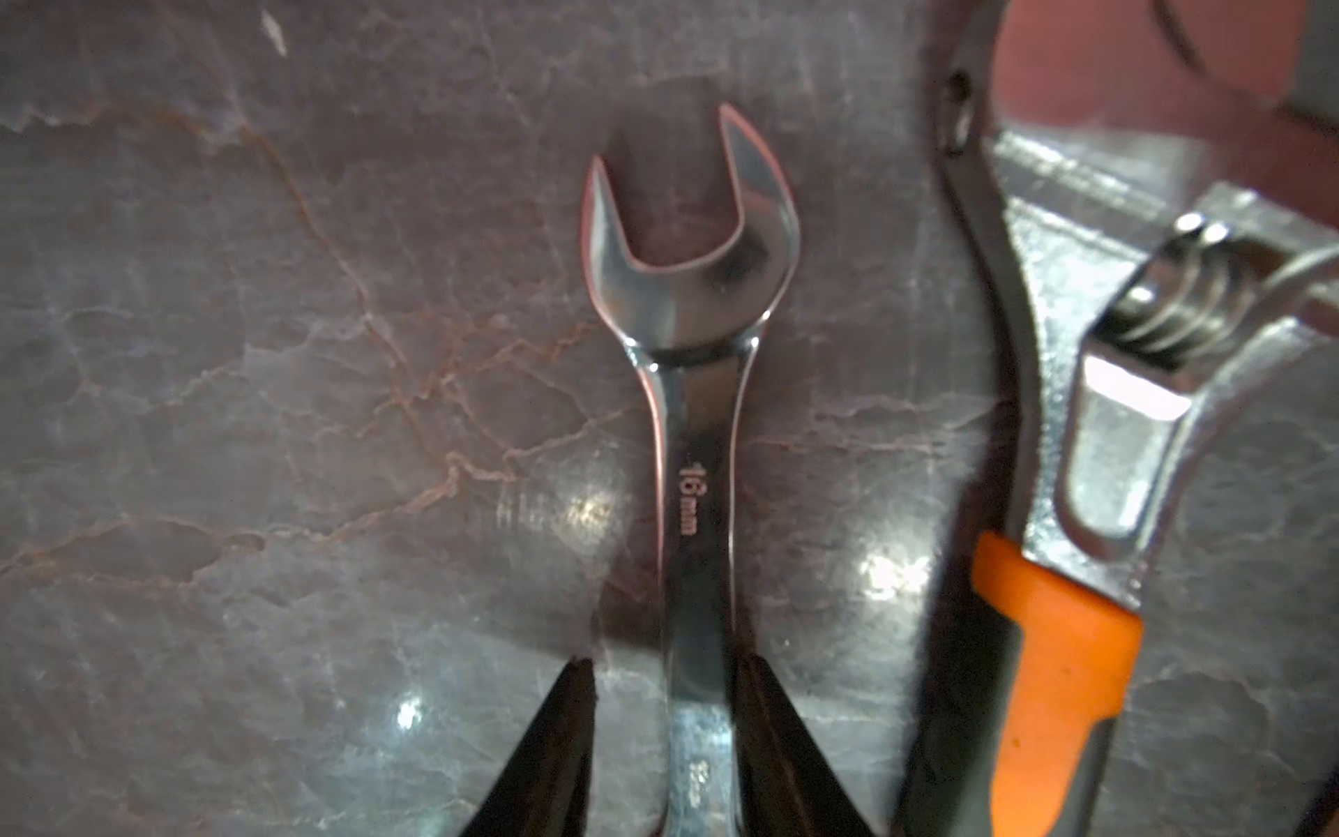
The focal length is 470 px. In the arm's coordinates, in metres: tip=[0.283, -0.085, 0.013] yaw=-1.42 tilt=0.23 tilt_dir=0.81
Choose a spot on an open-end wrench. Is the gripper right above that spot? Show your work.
Open-end wrench: pixel (697, 290)
Spot straight below the gripper: (665, 680)
Offset right in the picture ≈ 0.005 m
Offset up in the picture ≈ 0.072 m
Picture right, in the arm's axes = (cos(yaw), sin(yaw)) = (cos(-1.42), sin(-1.42)) = (0.150, -0.989)
Picture up, in the arm's axes = (-sin(yaw), cos(yaw)) = (0.989, 0.150)
Move = offset right · picture right + offset up · picture up = 0.005 · (0.150, -0.989) + 0.072 · (0.989, 0.150) = (0.072, 0.006) m
Target = tip + move = (0.283, -0.085) + (0.072, 0.006) = (0.355, -0.079) m
Distance to move = √(0.072² + 0.006²) = 0.072 m
Lined up (within 0.02 m)? 0.072 ≥ 0.02, so no
